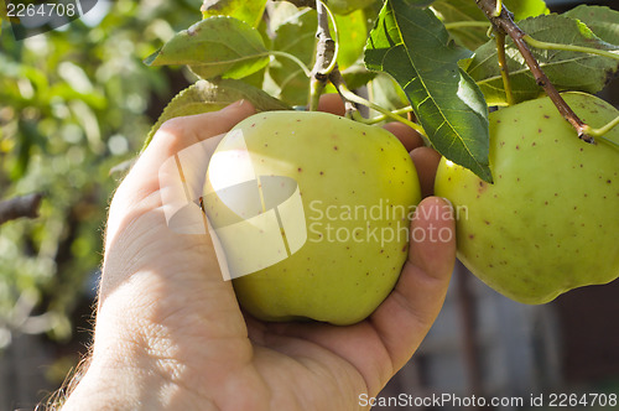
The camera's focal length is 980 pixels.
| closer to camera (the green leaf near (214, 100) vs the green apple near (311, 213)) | green apple |
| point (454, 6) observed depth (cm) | 39.8 |
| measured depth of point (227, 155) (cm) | 34.3 |
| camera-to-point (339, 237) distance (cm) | 32.9 |
